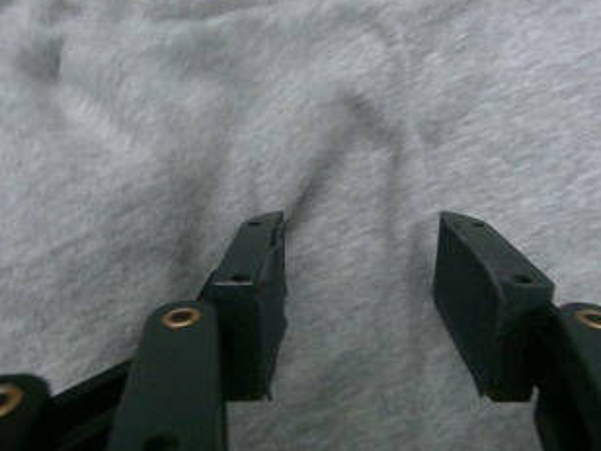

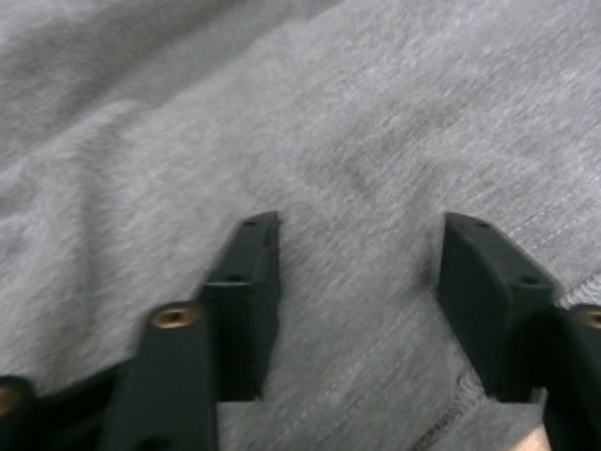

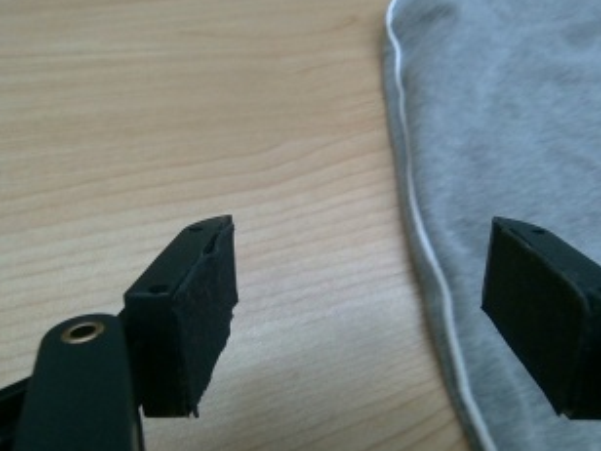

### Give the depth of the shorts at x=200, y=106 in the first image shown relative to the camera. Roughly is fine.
0.12 meters

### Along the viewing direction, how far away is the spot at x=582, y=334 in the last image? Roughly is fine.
0.07 meters

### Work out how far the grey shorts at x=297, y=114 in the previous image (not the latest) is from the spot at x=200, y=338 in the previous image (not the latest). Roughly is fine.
0.08 meters

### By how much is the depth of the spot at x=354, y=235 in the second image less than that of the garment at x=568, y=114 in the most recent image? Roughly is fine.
0.08 meters

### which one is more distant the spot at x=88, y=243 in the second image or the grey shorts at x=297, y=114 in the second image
the grey shorts at x=297, y=114 in the second image

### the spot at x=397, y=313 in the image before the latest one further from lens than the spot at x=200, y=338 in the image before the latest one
yes

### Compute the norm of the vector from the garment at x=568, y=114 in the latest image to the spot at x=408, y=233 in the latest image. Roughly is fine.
0.10 meters

